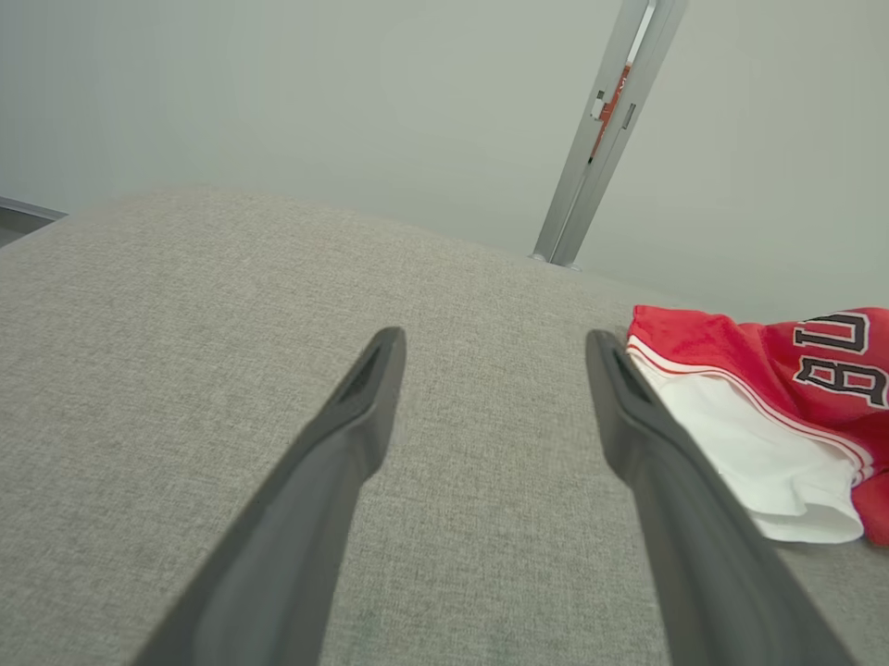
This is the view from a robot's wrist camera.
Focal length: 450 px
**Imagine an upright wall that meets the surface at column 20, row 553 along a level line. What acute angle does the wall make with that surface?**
90 deg

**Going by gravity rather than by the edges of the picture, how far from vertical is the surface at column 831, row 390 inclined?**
21 deg

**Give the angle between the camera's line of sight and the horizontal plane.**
39 deg

